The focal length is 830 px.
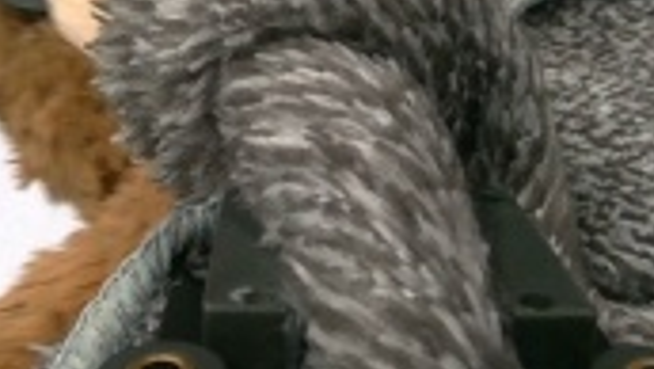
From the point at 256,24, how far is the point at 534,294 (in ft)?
0.127

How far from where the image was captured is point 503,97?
10.1 centimetres

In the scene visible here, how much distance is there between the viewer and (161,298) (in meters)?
0.090

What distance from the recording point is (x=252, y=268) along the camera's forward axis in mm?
78

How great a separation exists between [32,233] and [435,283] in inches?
8.44

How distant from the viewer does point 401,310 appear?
0.071m

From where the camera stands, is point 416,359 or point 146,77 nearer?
point 416,359

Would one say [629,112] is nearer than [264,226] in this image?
No

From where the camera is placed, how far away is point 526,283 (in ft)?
0.263

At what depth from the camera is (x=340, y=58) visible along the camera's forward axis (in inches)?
3.40

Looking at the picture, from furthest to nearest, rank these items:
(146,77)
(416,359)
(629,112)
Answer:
(629,112) > (146,77) > (416,359)

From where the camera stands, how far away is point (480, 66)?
0.099m

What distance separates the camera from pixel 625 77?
13.6 centimetres

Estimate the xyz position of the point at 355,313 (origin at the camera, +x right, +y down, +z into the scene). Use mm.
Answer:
(2, 11, 71)

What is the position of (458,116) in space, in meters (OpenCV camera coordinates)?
(0.016, -0.008, 0.100)

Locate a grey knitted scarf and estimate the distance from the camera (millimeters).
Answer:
[332, 9], 86 millimeters

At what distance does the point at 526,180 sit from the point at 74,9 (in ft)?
0.356
